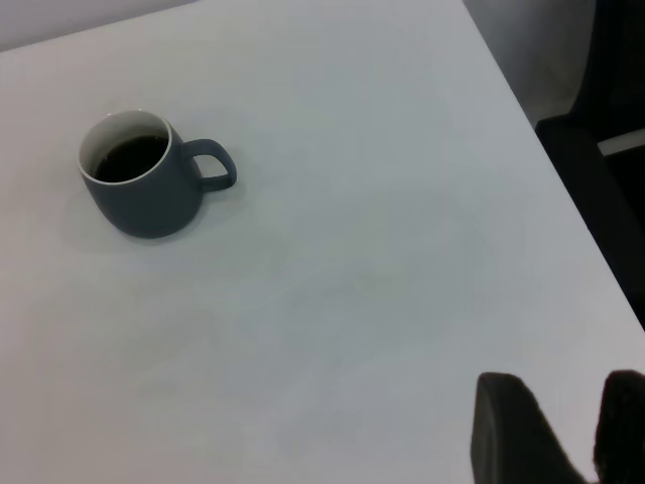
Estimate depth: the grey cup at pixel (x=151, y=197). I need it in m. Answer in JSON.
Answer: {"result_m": 0.515}
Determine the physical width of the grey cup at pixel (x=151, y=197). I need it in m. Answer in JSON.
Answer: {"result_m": 0.114}
